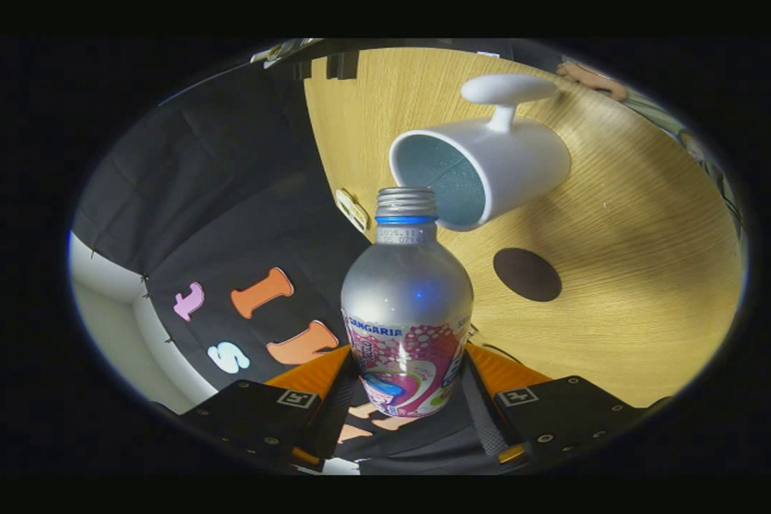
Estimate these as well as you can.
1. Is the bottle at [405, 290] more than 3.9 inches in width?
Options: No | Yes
No
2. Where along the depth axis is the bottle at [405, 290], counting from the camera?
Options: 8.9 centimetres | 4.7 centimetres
8.9 centimetres
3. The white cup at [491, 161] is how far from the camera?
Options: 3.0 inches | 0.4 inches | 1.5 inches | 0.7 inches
3.0 inches
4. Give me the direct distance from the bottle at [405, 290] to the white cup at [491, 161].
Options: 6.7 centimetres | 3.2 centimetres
6.7 centimetres
